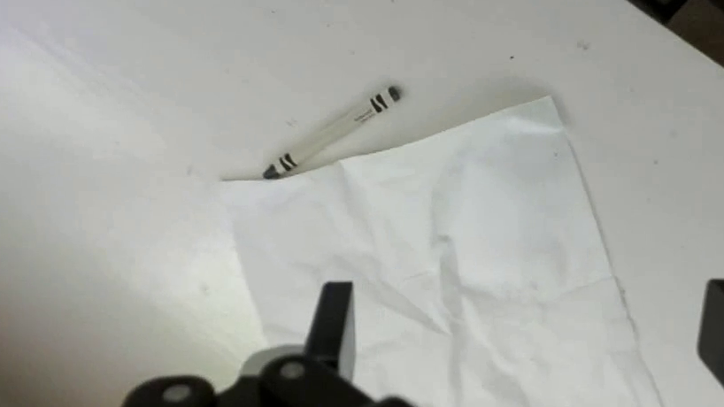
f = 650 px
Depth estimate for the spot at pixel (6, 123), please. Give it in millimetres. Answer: 410 mm
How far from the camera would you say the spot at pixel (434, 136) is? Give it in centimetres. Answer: 35.5 cm
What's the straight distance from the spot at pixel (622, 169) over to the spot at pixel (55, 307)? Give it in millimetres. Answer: 347 mm
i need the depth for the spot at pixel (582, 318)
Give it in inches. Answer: 13.7 in
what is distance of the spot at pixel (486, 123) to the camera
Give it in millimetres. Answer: 349 mm
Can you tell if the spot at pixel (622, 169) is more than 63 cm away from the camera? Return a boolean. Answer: false
